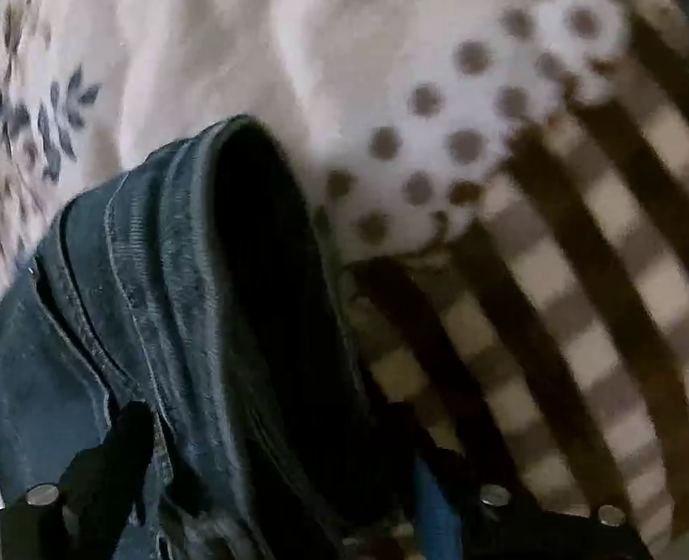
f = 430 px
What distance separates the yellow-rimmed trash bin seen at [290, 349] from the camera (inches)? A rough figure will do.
I can't answer that: there isn't a yellow-rimmed trash bin in the photo.
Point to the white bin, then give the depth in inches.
I can't tell, because I don't see any white bin.
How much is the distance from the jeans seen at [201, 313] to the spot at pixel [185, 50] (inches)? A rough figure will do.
About 5 in.
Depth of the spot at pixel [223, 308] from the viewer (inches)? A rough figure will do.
About 4 in.
